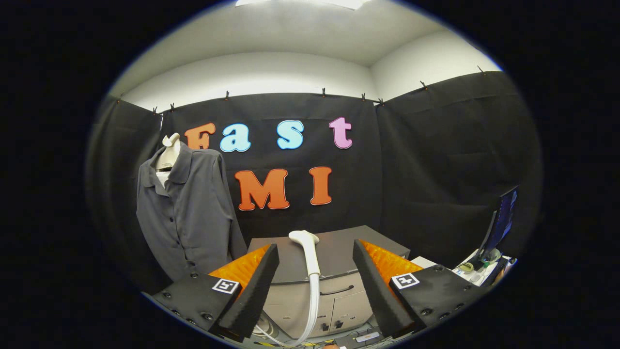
Of the surface at (247,120) and the grey cabinet at (338,252), which sits deeper in the scene? -> the surface at (247,120)
does the surface at (272,94) sit further than 25 inches away from the lens -> yep
Let me know the depth of the surface at (308,290). In inches, please. -> approx. 14 inches
Compute the depth of the dark grey button-up shirt at (186,213) in camera coordinates. In inches, please. -> approx. 15 inches
distance camera the surface at (239,185)
In inches, please. -> approx. 43 inches
